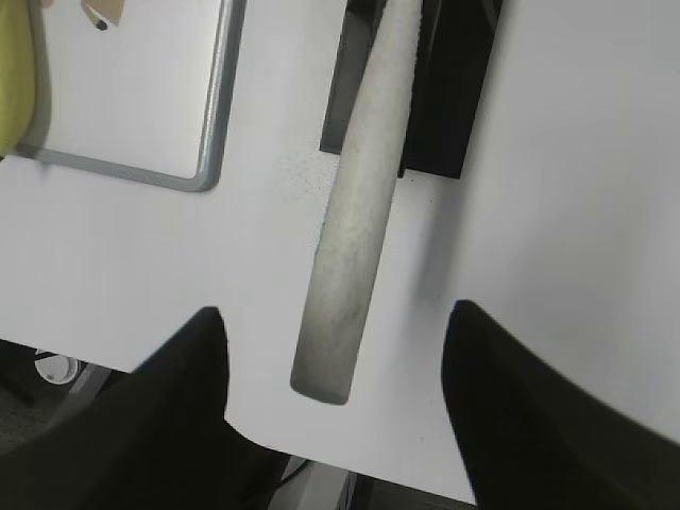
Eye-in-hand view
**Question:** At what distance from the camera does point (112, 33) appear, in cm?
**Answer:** 28.8

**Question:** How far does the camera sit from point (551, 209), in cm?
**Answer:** 27.7

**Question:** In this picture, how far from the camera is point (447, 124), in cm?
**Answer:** 27.4

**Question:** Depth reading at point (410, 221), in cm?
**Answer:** 28.8

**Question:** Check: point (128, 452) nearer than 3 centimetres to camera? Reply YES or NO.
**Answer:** NO.

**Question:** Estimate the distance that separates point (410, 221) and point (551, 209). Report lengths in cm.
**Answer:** 7.4

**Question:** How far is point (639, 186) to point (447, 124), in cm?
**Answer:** 10.2

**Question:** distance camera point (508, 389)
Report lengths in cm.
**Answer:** 8.2

